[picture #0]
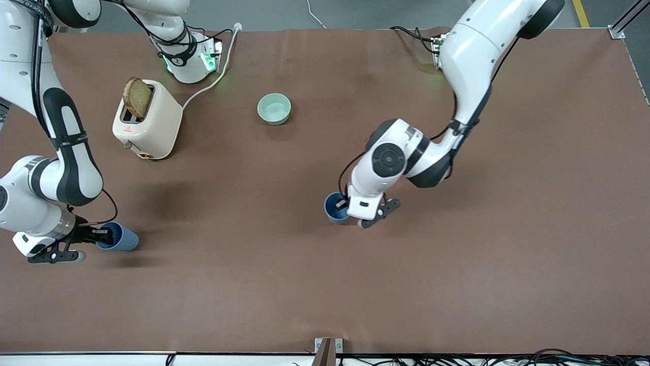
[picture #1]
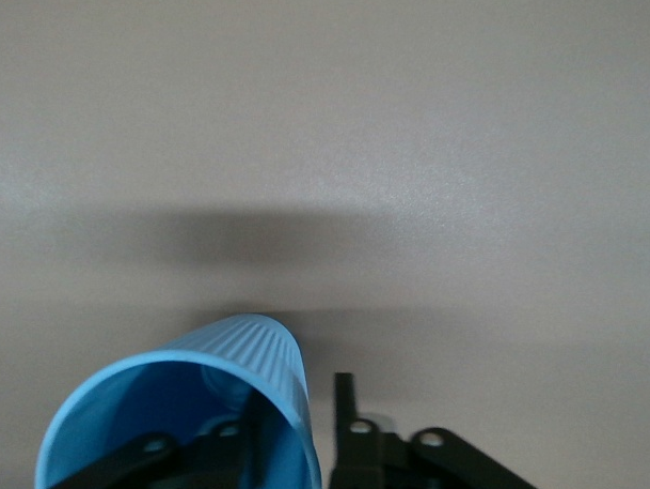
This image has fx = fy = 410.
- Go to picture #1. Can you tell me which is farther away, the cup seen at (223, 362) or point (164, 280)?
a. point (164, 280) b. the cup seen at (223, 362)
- a.
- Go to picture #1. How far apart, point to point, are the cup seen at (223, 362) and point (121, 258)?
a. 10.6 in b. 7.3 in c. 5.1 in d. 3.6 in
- c.
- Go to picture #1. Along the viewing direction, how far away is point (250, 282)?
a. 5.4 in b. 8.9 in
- b.
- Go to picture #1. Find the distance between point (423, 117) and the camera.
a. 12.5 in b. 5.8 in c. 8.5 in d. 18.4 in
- c.
